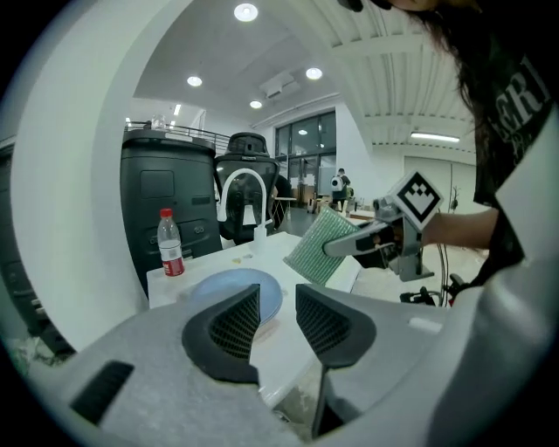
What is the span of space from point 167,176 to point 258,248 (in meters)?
0.55

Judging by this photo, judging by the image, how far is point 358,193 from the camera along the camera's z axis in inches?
173.43

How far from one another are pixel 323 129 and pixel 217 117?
497.5 centimetres

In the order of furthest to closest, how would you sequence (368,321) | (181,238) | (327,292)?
(181,238) > (327,292) > (368,321)

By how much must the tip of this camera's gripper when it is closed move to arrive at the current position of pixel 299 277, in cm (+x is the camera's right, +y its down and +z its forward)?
(6.0, 14.3, 32.5)

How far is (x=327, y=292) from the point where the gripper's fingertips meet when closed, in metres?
0.04

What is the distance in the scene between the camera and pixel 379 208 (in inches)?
7.52

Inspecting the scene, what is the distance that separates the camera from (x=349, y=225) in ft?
0.67

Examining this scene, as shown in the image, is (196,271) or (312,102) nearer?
(196,271)

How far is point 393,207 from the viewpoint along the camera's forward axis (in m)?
0.16

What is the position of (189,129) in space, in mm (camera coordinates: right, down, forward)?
(-3780, -3861, 4277)

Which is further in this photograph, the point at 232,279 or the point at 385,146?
the point at 385,146

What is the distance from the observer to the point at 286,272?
0.46 meters

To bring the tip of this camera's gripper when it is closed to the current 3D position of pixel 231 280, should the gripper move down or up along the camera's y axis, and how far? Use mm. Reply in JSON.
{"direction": "down", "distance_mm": 142}

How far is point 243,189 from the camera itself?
103.3 centimetres

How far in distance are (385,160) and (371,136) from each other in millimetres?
1019

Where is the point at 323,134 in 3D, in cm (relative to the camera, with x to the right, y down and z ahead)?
(196.4, -388.2, 510.9)

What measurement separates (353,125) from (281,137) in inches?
151.79

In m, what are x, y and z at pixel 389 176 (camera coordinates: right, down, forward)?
(3.782, -1.525, 3.665)

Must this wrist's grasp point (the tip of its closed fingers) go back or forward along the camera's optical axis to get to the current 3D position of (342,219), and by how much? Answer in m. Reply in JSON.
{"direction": "forward", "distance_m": 0.099}

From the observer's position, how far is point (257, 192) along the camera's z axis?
1.07m

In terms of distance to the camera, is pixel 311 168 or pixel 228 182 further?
pixel 311 168

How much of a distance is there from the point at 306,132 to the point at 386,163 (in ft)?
12.80

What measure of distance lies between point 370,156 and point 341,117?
6.572ft

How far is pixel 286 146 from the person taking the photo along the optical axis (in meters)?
6.49

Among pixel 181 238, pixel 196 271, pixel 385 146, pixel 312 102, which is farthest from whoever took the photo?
pixel 312 102

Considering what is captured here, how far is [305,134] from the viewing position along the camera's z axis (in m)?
5.68
